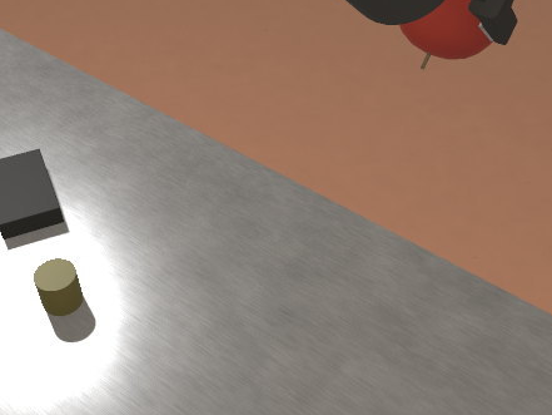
Let me know the depth of the cylinder seen at column 58, row 286.

695 millimetres

Let me know the depth of the box seen at column 21, row 193.

809 millimetres

Let me know the depth of pixel column 36, row 103.

968 millimetres

Let me know the depth of pixel column 185, row 183.

863 millimetres

Let me know the depth of pixel column 46, row 181.

825 millimetres

Let me know the depth of pixel column 530, row 63.

2321 millimetres

between pixel column 307, row 34 and pixel column 61, row 302 which is further from camera

pixel column 307, row 34

